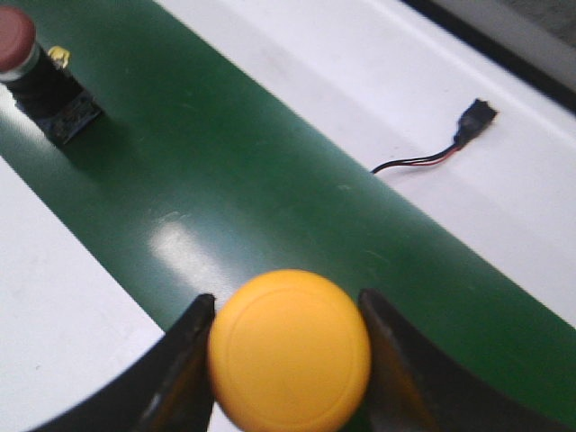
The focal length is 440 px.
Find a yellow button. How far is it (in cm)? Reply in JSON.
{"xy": [289, 350], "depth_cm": 9.2}
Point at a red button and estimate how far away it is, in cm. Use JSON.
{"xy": [16, 26], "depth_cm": 22.4}
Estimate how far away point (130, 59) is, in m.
0.30
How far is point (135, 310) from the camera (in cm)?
31.2
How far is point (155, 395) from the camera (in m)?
0.07
